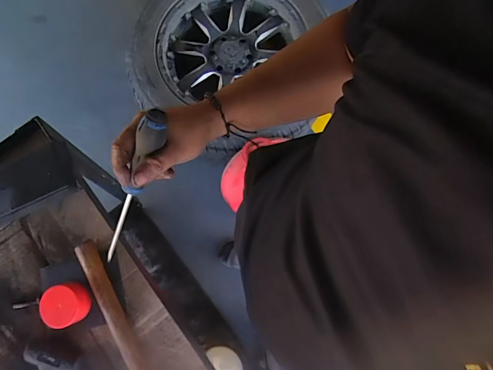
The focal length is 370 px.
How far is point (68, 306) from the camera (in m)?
0.58
